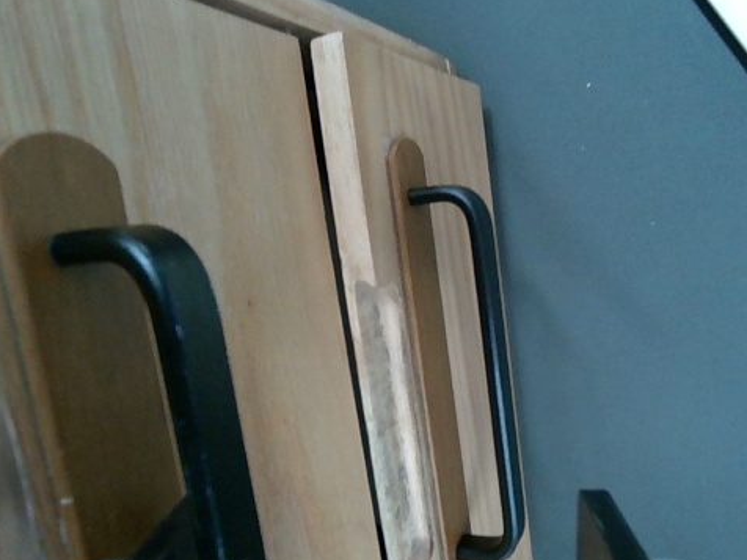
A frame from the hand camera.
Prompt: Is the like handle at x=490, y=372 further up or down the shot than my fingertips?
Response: Up.

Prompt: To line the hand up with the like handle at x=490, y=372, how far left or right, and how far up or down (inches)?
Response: Right 1.3 inches and up 0.3 inches.

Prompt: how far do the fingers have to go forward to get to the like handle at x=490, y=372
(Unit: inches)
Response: 4.1 inches.

